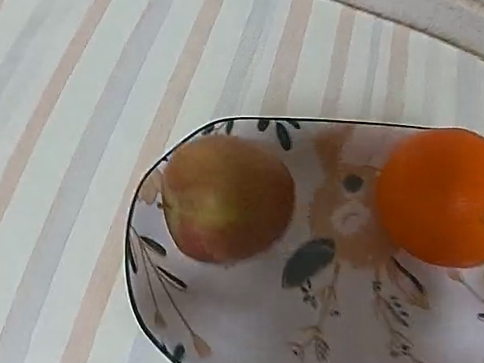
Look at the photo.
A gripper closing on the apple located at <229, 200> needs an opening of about 6.5cm.
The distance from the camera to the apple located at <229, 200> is 22.8cm.
